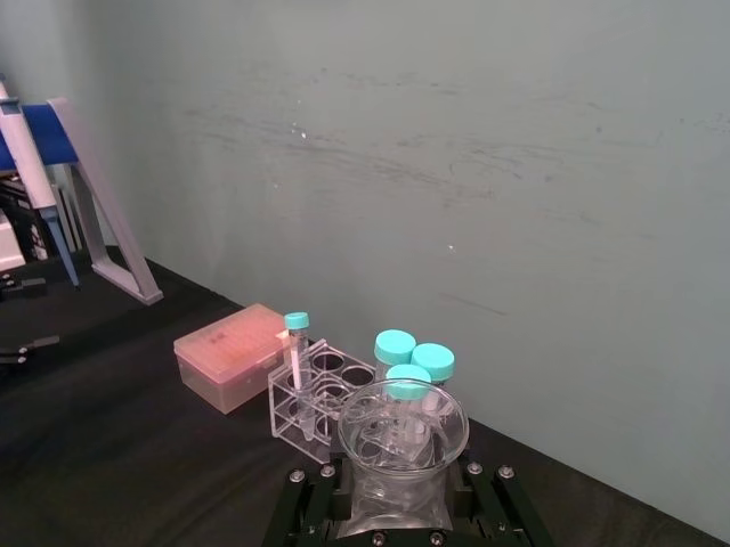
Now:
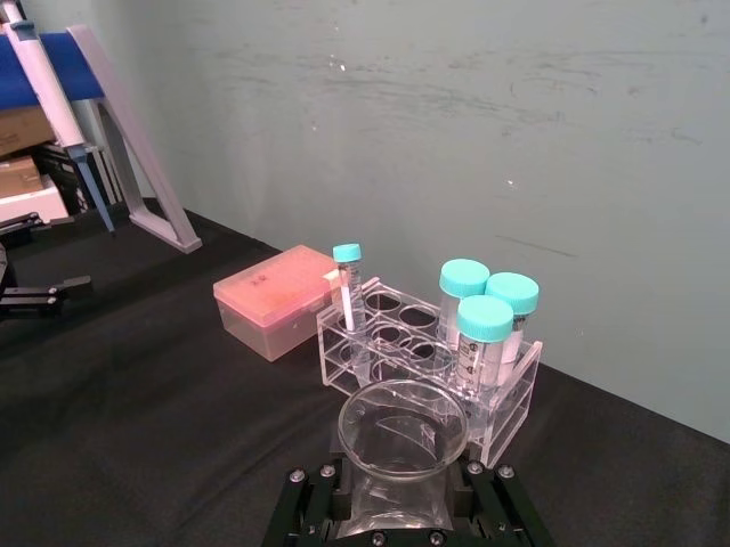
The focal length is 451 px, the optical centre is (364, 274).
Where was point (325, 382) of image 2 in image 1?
[274, 434]
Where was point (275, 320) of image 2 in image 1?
[230, 377]
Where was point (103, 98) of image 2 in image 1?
[77, 162]
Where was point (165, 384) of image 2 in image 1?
[124, 436]
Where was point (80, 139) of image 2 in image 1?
[52, 200]
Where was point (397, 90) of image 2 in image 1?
[352, 160]
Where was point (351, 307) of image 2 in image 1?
[299, 367]
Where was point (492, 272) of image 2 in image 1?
[435, 326]
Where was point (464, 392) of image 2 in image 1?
[392, 446]
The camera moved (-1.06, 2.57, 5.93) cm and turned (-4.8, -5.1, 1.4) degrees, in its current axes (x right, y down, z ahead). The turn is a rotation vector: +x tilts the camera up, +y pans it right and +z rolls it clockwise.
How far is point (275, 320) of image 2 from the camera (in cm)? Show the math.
In image 1: (230, 377)
Lens distortion: small
Corrected for the turn = (230, 377) rotated by (4.8, 5.1, -1.4) degrees = (276, 339)
Disparity in y = 339 - 320 = 19 px
Pixels from centre = 339 - 274 = 65 px
Depth = (focal length * move down - pixels from centre * move ahead) / disparity = (451 * 2.57 - 65 * 5.93) / 19 = (1159.07 - 385.45) / 19 = 773.62 / 19 = 40.7 cm
